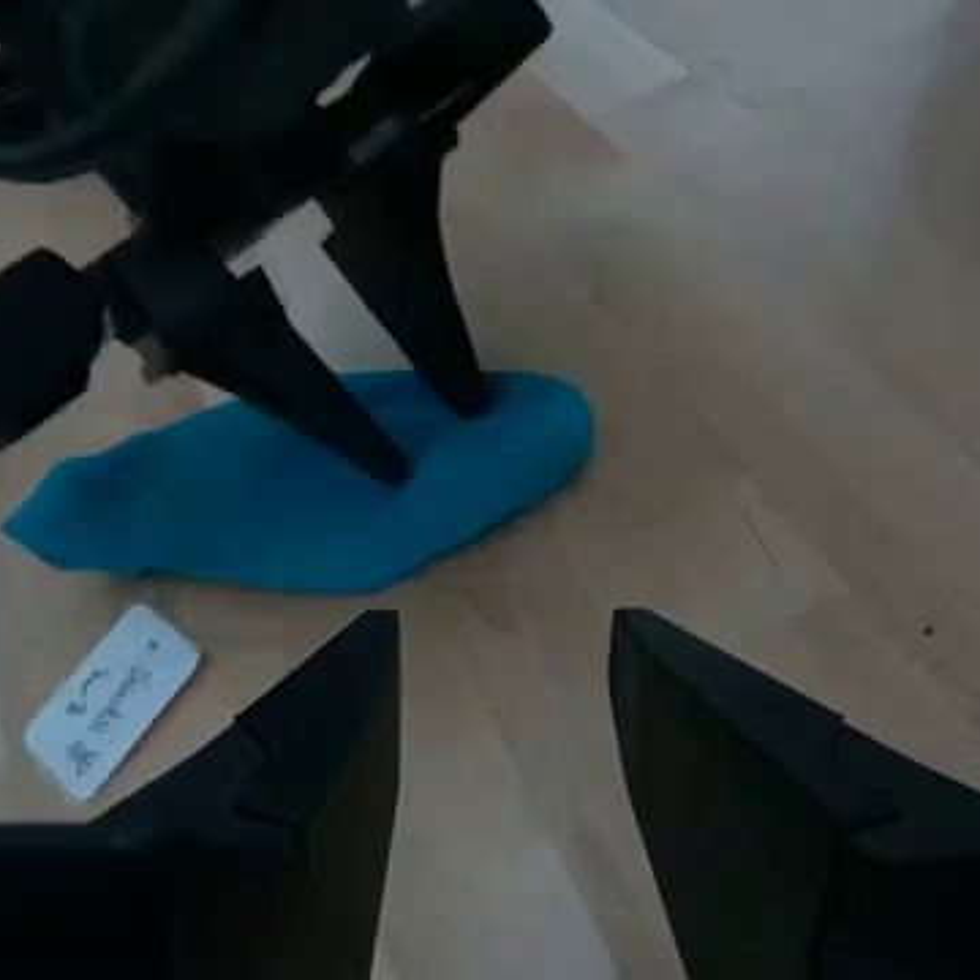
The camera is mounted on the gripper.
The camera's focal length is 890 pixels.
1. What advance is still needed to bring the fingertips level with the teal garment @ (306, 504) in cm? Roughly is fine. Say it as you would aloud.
Fifteen centimetres
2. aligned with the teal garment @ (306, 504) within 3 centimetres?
No
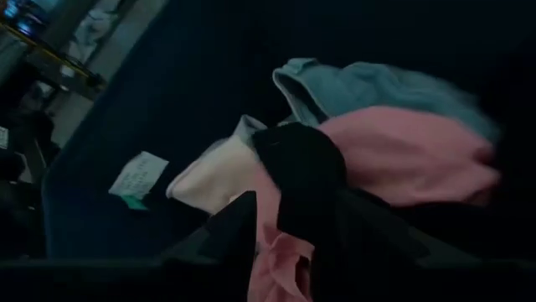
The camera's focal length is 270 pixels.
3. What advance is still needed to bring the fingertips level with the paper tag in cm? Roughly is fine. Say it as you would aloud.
Fourteen centimetres
